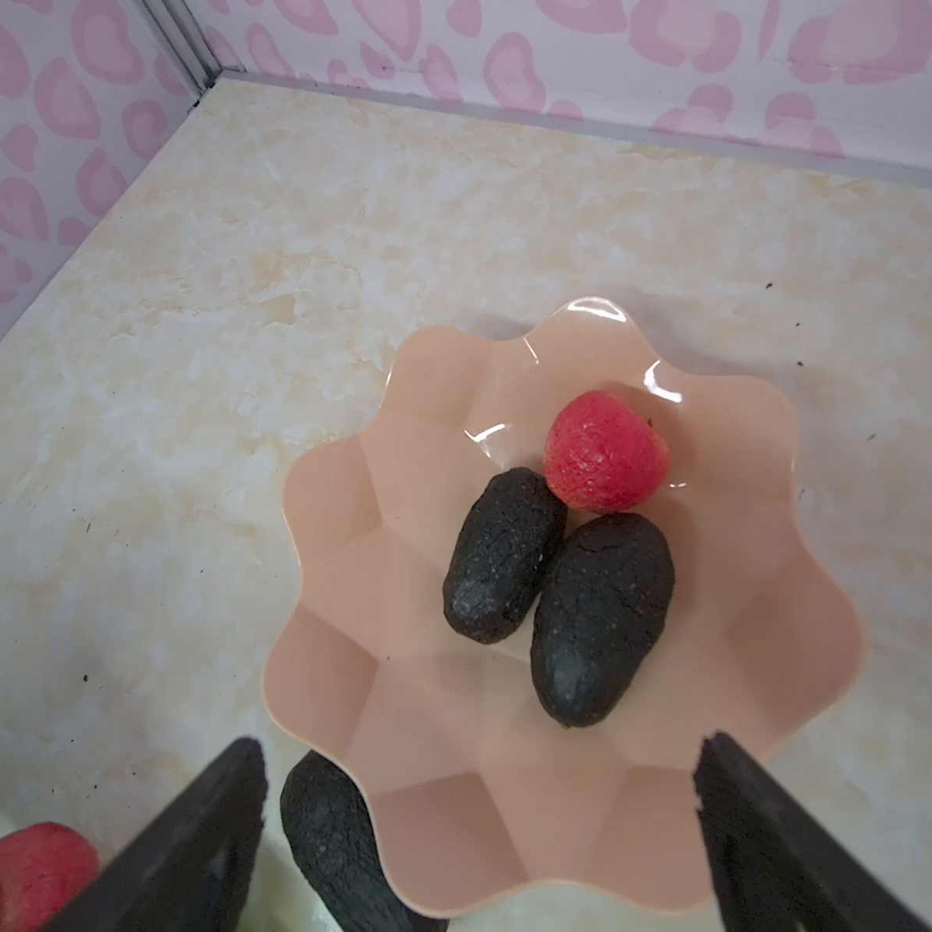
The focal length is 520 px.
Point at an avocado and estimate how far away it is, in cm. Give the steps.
Pixel: (612, 577)
Opposite edges: (542, 703), (652, 523)
Span in pixels = sqrt((652 - 542)^2 + (703 - 523)^2) = 211 px
Physical span ≈ 8.7 cm
Distance = focal length * physical span / span in pixels = 520 * 8.7 / 211 = 21.4 cm
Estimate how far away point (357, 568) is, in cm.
27.4
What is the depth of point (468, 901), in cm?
18.7
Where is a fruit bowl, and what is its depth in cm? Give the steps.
Pixel: (508, 801)
Opposite edges: (293, 611), (849, 600)
Span in pixels = sqrt((849 - 293)^2 + (611 - 600)^2) = 556 px
Physical span ≈ 23.5 cm
Distance = focal length * physical span / span in pixels = 520 * 23.5 / 556 = 22.0 cm
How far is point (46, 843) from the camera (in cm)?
23.7
